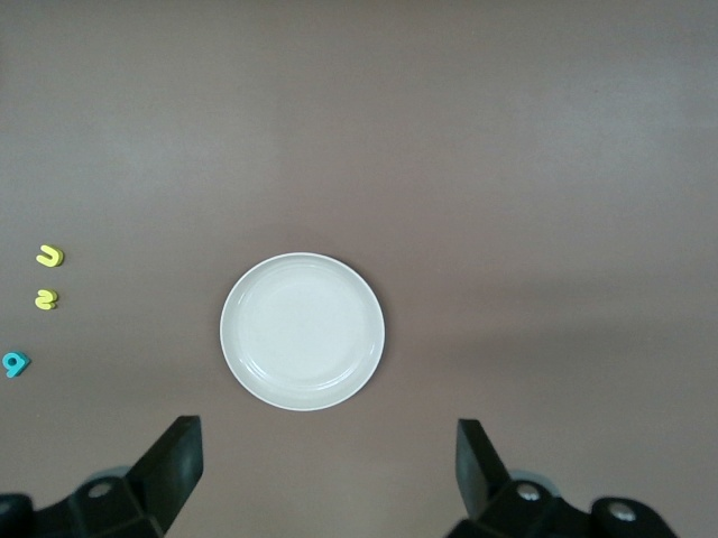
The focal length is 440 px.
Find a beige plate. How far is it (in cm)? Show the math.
Position in the image: (302, 332)
Opposite edges: (220, 331), (385, 331)
Span in the image = 385 - 220 = 165 px
Real span ≈ 20.0 cm
Distance = focal length · real span / span in the image = 440 · 20.0 / 165 = 53.3 cm
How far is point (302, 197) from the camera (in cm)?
52.3
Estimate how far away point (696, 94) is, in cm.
50.5
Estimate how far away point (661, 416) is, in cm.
56.3
